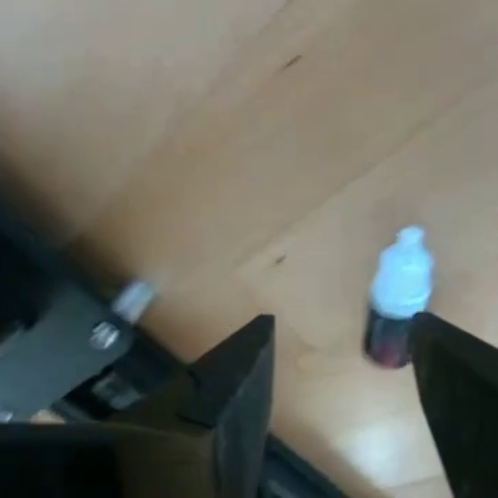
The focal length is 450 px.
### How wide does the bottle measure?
Roughly 1.7 cm.

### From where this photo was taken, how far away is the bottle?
It's roughly 13.1 cm from the lens.

